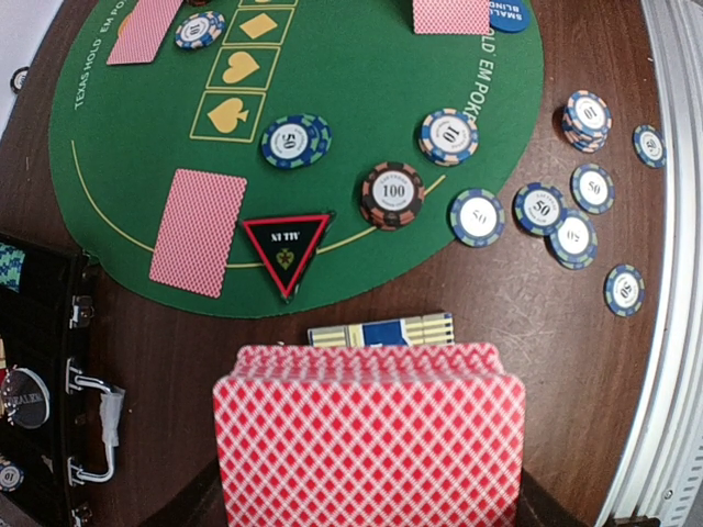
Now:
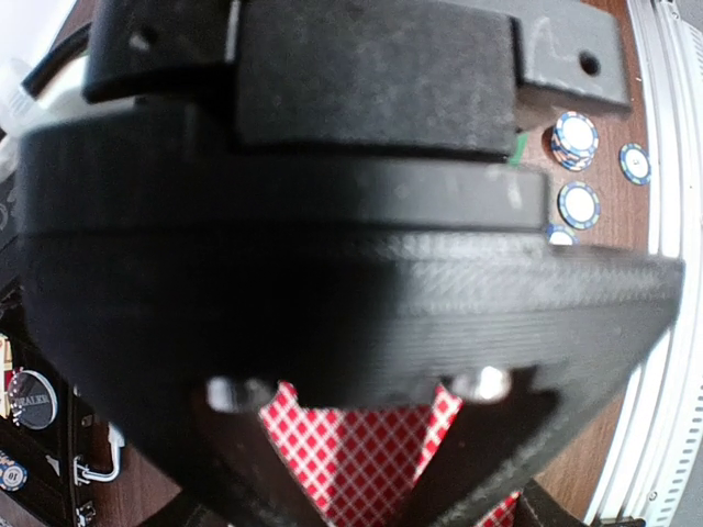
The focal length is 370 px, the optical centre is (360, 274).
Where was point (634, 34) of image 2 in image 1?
[644, 14]
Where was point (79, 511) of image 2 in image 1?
[75, 512]
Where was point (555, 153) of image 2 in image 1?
[566, 133]
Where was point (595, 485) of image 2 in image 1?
[610, 484]
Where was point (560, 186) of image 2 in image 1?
[573, 168]
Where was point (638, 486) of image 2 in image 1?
[653, 485]
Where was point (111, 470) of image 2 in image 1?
[106, 470]
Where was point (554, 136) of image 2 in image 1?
[565, 116]
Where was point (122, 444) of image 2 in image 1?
[116, 443]
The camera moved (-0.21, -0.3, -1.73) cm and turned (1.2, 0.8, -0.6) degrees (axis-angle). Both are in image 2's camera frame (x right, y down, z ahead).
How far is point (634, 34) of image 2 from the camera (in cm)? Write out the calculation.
Same point in image 1: (644, 14)
Lens distortion: too large to triangulate
Depth ≈ 27.1 cm
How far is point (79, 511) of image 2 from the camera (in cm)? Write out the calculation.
Same point in image 1: (75, 512)
Lens distortion: too large to triangulate
Depth ≈ 23.3 cm
